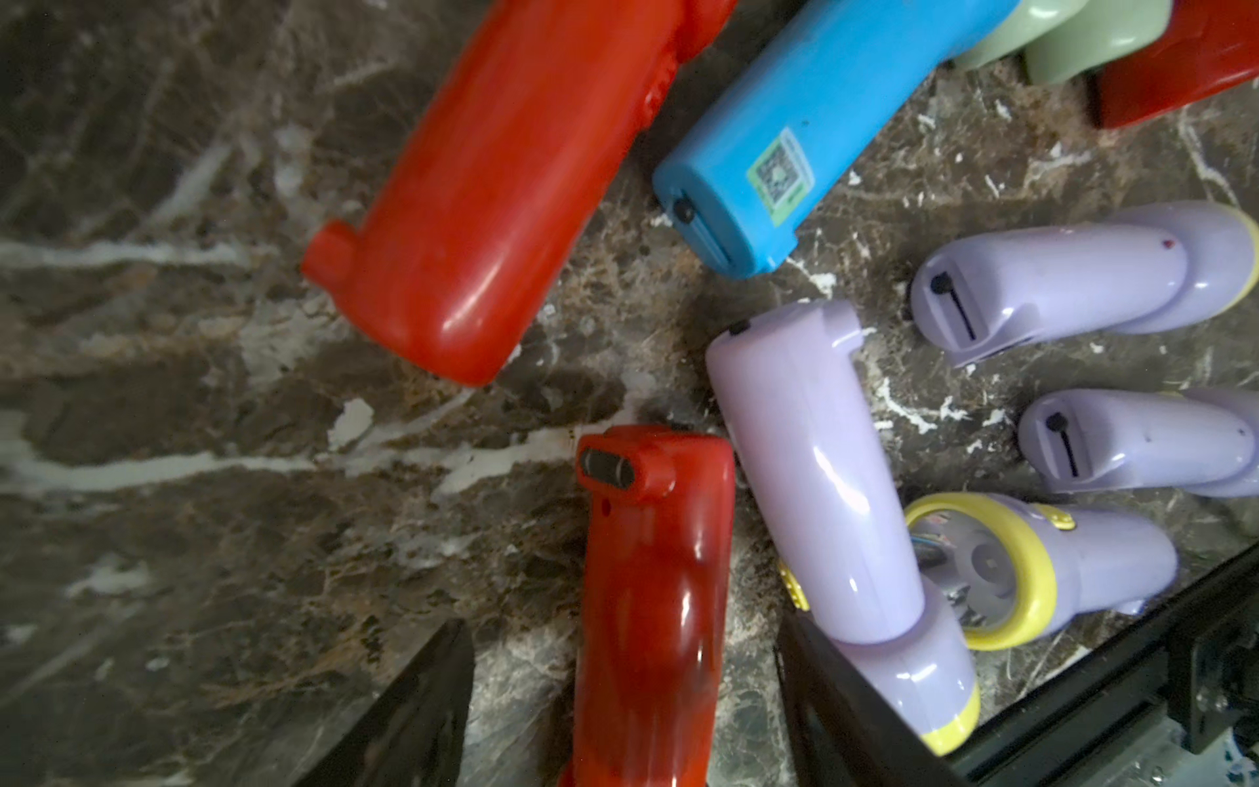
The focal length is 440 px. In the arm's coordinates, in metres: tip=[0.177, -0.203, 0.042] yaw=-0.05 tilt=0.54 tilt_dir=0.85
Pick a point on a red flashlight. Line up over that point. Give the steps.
Red flashlight: at (654, 578)
Going straight down, the gripper lands at: (614, 626)
Offset right in the picture: about 0.007 m
Offset up in the picture: about 0.010 m
Picture right, in the arm's axes = (cos(yaw), sin(yaw)) = (cos(-0.05), sin(-0.05)) = (0.999, -0.050)
Picture up, in the arm's axes = (-sin(yaw), cos(yaw)) = (0.050, 0.999)
Move = offset right * picture right + offset up * picture up = 0.007 * (0.999, -0.050) + 0.010 * (0.050, 0.999) = (0.007, 0.010) m
Goal = tip + move = (0.177, -0.203) + (0.007, 0.010) = (0.184, -0.193) m
Distance to move = sqrt(0.007^2 + 0.010^2) = 0.012 m
Lined up before moving (within 0.02 m)? 0.012 < 0.02, so yes
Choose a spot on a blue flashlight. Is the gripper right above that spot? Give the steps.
Blue flashlight: at (818, 122)
Going straight down, the gripper lands at: (614, 626)
Offset right in the picture: about 0.050 m
Offset up in the picture: about 0.109 m
Picture right, in the arm's axes = (cos(yaw), sin(yaw)) = (cos(-0.05), sin(-0.05)) = (0.999, -0.050)
Picture up, in the arm's axes = (-sin(yaw), cos(yaw)) = (0.050, 0.999)
Move = offset right * picture right + offset up * picture up = 0.050 * (0.999, -0.050) + 0.109 * (0.050, 0.999) = (0.055, 0.106) m
Goal = tip + move = (0.177, -0.203) + (0.055, 0.106) = (0.232, -0.097) m
Distance to move = sqrt(0.055^2 + 0.106^2) = 0.119 m
Lined up (within 0.02 m)? 0.119 >= 0.02, so no
